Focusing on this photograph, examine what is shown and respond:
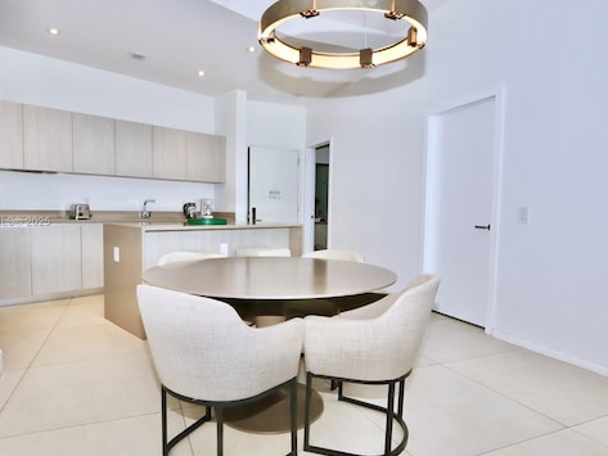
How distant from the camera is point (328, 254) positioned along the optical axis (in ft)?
9.24

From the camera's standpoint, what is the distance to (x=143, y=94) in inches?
197

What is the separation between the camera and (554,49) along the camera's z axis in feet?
8.86

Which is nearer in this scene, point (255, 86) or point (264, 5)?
point (264, 5)

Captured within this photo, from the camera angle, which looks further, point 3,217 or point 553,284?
point 3,217

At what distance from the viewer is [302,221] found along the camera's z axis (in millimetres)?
6140

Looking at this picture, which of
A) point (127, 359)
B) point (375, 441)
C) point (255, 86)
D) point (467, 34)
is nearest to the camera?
point (375, 441)

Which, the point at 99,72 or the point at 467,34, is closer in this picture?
the point at 467,34

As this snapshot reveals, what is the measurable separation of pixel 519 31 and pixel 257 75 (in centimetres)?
287

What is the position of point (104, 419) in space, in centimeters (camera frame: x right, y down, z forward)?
(-98, 94, 186)

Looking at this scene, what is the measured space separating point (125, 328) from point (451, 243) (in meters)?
3.07

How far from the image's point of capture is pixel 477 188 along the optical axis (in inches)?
133

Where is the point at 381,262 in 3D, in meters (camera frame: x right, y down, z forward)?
(0.92, 0.41, 4.55)

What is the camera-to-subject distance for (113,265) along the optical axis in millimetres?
3245

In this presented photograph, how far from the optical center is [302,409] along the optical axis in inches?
77.9

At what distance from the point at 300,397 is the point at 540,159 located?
240cm

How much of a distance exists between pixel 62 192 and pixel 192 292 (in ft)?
12.8

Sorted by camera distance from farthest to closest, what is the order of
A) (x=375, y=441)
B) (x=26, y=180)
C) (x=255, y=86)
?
1. (x=255, y=86)
2. (x=26, y=180)
3. (x=375, y=441)

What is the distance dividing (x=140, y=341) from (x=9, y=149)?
256 centimetres

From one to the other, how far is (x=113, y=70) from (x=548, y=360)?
5383mm

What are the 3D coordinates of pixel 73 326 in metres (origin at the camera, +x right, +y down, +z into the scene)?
(-2.00, 0.86, 3.25)

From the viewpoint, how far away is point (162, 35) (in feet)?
11.8

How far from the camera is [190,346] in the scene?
1252 mm
